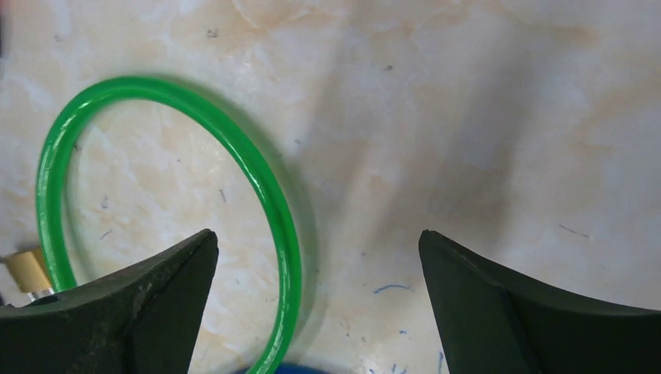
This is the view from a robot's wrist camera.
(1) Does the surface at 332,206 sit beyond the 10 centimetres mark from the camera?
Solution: yes
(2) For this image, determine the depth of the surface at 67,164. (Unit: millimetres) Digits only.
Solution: 214
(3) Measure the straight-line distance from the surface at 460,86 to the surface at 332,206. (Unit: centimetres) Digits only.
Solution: 8.1
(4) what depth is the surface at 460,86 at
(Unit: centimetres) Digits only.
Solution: 13.8
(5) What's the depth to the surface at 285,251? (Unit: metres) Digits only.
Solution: 0.168
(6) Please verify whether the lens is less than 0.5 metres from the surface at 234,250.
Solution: yes
